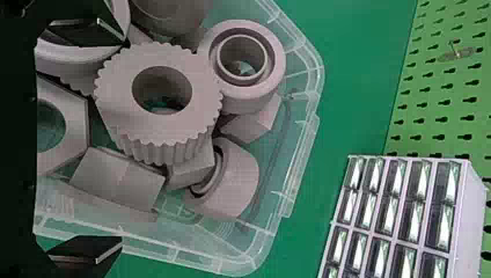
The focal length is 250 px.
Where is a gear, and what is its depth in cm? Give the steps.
Position in the image: (155, 72)
Edge pixels: (135, 45), (186, 159)
Apparent span = sqrt((186 - 135)^2 + (159 - 45)^2) = 125 px
Physical span: about 11.2 cm
Distance = focal length * physical span / apparent span = 250 * 11.2 / 125 = 22.4 cm
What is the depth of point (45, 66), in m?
0.200
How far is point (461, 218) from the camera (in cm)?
39.9
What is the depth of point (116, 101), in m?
0.199
